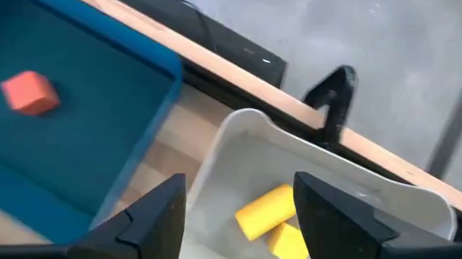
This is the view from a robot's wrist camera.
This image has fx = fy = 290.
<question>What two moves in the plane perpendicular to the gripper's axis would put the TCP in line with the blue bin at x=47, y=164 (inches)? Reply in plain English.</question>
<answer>Aligning the claw with the blue bin at x=47, y=164 in the tool frame takes 7.4 inches to the left and 3.2 inches down.</answer>
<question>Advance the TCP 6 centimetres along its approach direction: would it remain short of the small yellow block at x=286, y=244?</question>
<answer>Yes</answer>
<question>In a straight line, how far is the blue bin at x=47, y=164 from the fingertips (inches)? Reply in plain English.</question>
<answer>Distance from the claw tips to the blue bin at x=47, y=164 is estimated at 10.7 inches.</answer>
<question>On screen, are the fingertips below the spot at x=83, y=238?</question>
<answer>No.</answer>
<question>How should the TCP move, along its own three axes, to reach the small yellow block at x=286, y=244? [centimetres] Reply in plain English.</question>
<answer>Measured from the fingertips in the gripper's own frame, the small yellow block at x=286, y=244 lies 5.4 centimetres to the right, 13.3 centimetres down and 11.9 centimetres forward.</answer>
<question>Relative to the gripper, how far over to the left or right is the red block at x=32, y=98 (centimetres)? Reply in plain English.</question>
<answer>I need to move sideways to line up with the red block at x=32, y=98, and the move is 18.9 centimetres to the left.</answer>
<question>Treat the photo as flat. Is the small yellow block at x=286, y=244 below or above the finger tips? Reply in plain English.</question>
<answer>In the photo, the small yellow block at x=286, y=244 is below the finger tips.</answer>
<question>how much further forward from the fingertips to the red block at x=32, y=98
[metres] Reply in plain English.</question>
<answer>In the gripper's forward direction, the gap from the tips to the red block at x=32, y=98 measures 0.178 metres.</answer>
